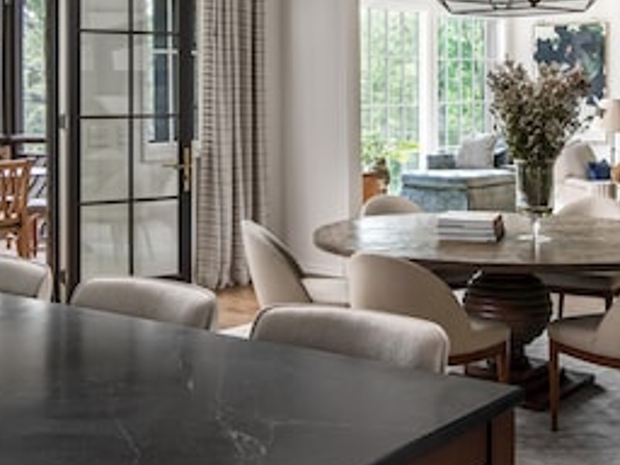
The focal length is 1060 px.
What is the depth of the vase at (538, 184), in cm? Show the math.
Edge pixels: (535, 161), (535, 214)
Real size: about 21.3 cm
Apparent size = 214 - 161 = 53 px
Distance from the camera = focal length * real size / apparent size = 1060 * 21.3 / 53 = 426.0 cm
